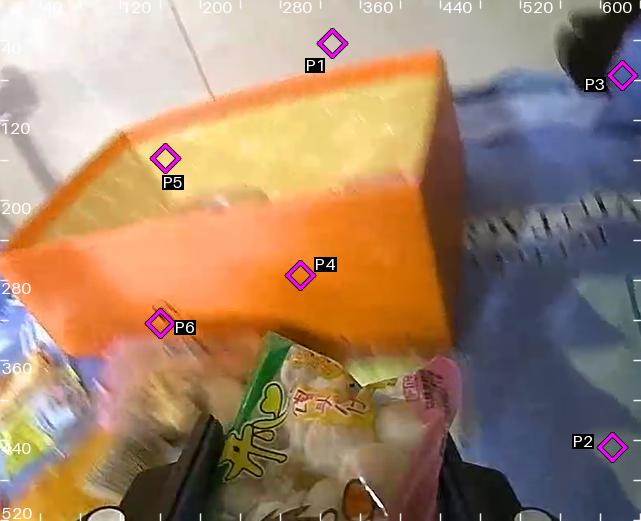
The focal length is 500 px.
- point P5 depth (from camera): 0.497 m
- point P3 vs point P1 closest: point P3
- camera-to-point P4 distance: 0.254 m
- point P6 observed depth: 0.320 m
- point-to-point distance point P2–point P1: 0.458 m
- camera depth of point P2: 0.189 m
